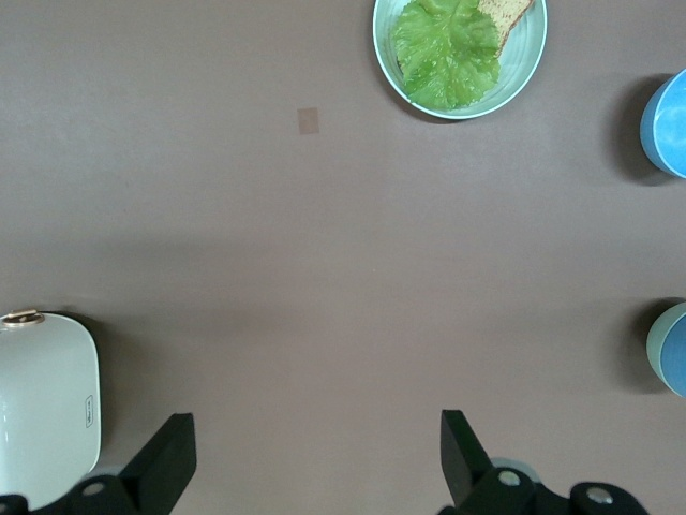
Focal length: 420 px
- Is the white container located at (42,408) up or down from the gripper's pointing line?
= down
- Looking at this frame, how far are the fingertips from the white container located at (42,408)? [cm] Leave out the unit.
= 41.1
